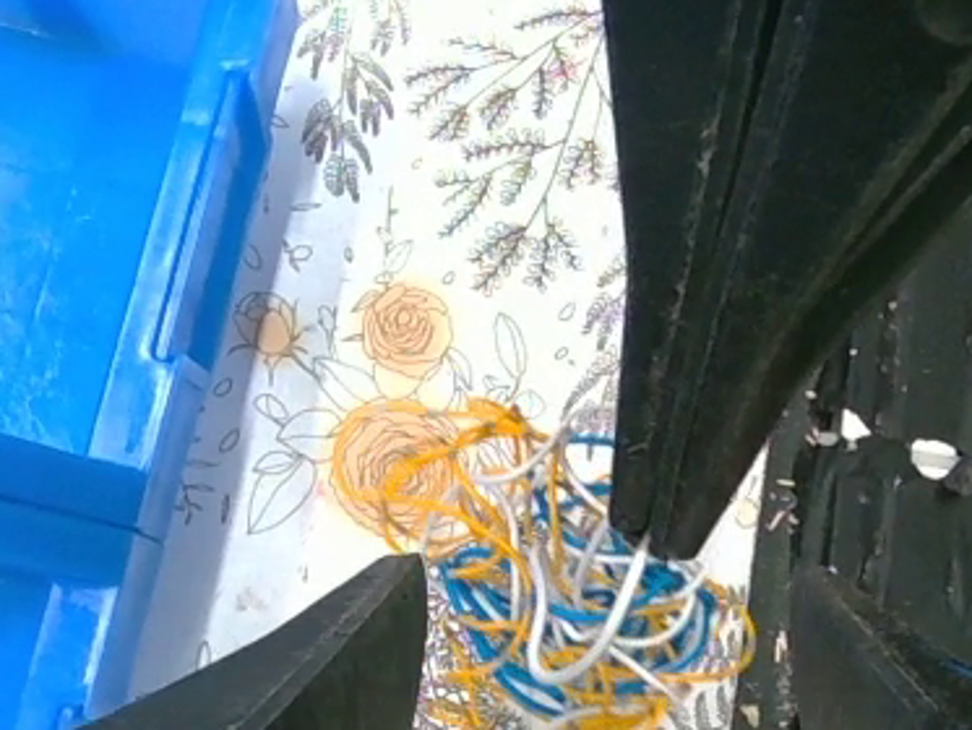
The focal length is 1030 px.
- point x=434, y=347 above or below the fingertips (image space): Above.
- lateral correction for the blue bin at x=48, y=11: Left.
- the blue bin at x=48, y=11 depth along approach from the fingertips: 19 centimetres.
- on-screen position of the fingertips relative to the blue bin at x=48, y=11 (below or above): Below.
